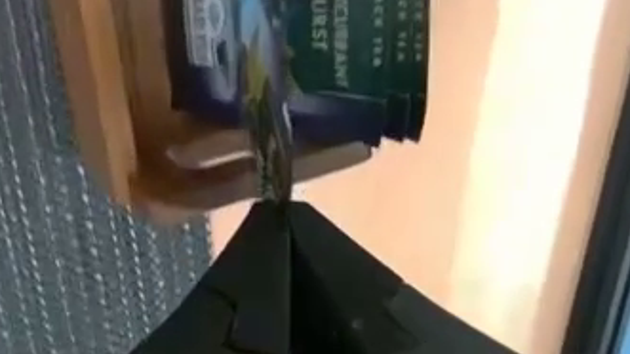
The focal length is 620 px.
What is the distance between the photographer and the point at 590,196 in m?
0.362

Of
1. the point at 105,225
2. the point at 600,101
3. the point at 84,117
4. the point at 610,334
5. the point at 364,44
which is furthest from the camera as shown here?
the point at 610,334

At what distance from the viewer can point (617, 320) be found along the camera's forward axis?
0.401 meters

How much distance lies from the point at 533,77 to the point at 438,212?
7.9 cm

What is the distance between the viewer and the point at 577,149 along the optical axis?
344mm

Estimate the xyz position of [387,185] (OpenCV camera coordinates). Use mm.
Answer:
(30, 3, 279)

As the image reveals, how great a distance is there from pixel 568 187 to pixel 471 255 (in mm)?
69

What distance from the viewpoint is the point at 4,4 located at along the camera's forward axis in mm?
173

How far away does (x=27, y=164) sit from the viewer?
191 millimetres

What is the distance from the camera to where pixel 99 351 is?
22.6cm

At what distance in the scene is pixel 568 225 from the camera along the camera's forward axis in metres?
0.358

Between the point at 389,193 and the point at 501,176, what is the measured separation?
0.069m

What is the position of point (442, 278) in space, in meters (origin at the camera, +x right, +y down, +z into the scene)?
(0.059, 0.048, 0.317)

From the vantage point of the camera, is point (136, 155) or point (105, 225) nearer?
point (136, 155)

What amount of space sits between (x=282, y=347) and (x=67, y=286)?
17.1cm

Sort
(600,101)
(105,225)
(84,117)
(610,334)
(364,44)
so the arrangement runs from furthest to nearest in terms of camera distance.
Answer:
(610,334), (600,101), (105,225), (84,117), (364,44)

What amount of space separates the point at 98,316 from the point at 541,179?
0.228 meters

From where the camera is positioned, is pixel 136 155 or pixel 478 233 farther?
pixel 478 233

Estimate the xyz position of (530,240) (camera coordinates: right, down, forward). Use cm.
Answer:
(10.8, 3.2, 34.4)

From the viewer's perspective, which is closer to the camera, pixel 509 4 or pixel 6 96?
pixel 6 96

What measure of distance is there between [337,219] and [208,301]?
201mm

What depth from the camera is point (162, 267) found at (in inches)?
9.07

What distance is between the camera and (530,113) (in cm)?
31.6
